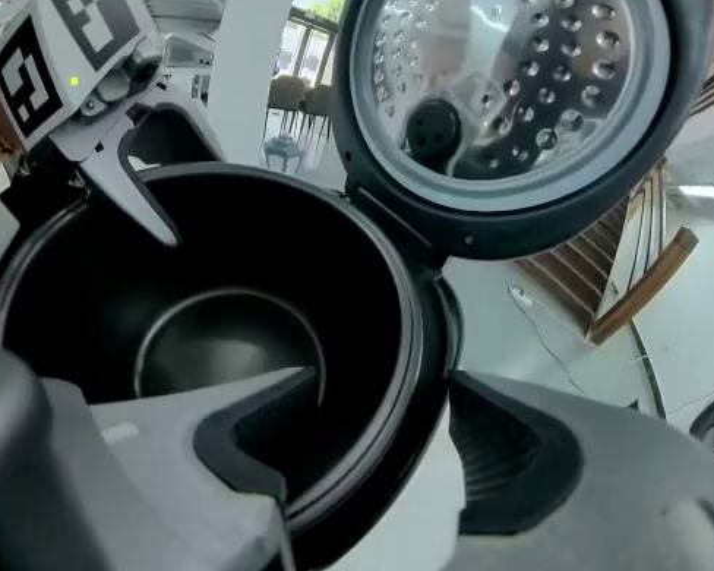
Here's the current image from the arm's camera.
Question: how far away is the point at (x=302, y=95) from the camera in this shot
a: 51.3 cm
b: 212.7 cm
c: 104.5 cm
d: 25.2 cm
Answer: b: 212.7 cm

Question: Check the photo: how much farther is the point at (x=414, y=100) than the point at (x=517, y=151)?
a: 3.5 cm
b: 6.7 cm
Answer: a: 3.5 cm

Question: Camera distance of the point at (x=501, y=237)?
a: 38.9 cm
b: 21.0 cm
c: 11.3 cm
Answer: c: 11.3 cm

